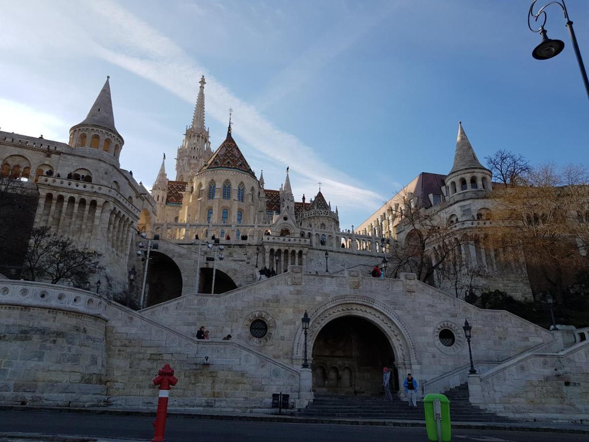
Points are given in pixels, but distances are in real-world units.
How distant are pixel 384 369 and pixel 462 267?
687 inches

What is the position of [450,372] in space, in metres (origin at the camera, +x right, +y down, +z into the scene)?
(7.09, 6.89, 19.20)

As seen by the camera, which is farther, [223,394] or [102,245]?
[102,245]

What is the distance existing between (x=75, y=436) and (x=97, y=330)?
32.5ft

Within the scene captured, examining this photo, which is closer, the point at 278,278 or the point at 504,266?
the point at 278,278

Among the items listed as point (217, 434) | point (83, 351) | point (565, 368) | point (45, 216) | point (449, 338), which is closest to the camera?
point (217, 434)

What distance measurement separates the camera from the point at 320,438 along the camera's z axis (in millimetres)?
8668

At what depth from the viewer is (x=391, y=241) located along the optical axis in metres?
43.8

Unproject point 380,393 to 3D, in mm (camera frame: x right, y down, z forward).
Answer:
(4562, 9113, 22270)

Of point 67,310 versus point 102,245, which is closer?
point 67,310

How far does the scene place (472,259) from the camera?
34298 mm

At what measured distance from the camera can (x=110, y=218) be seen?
29454 mm

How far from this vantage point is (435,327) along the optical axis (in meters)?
20.8

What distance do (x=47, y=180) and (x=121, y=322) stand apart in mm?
16860

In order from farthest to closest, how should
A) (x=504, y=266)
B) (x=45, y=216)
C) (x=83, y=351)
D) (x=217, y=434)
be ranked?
1. (x=504, y=266)
2. (x=45, y=216)
3. (x=83, y=351)
4. (x=217, y=434)

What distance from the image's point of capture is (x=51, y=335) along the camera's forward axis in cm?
1439

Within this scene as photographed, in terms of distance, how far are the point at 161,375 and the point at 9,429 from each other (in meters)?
2.93

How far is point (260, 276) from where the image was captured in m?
24.2

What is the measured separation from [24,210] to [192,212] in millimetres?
22546

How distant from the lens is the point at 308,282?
2073 cm

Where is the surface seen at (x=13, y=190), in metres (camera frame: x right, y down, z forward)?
(-19.37, -2.06, 29.01)

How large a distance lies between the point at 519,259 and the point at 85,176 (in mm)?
33731

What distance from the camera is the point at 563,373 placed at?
1742 cm
